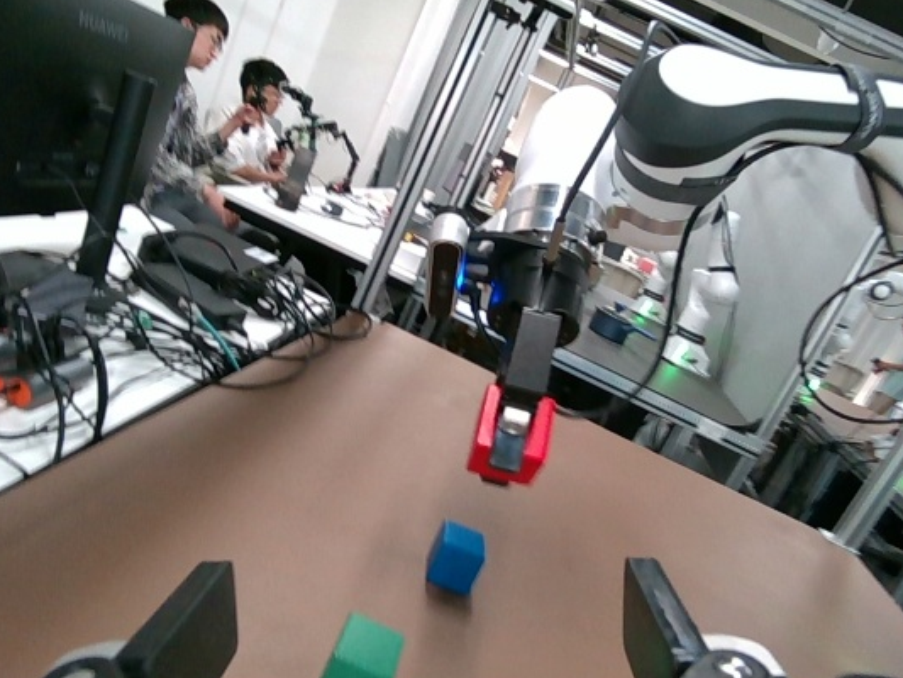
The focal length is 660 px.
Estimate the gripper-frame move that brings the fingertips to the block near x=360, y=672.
75 millimetres to the left, 228 millimetres down, 308 millimetres forward.

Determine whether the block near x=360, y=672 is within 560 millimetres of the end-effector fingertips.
Yes.

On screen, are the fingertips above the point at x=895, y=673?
Yes.

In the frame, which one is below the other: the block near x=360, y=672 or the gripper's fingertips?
The block near x=360, y=672.

